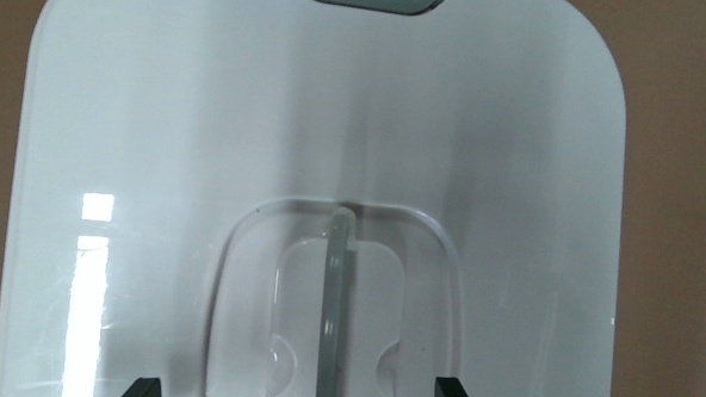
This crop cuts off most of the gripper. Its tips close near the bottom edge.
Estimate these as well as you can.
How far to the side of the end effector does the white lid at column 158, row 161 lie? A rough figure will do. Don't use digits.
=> Five centimetres left
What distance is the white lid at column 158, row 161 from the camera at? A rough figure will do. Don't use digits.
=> Seventeen centimetres
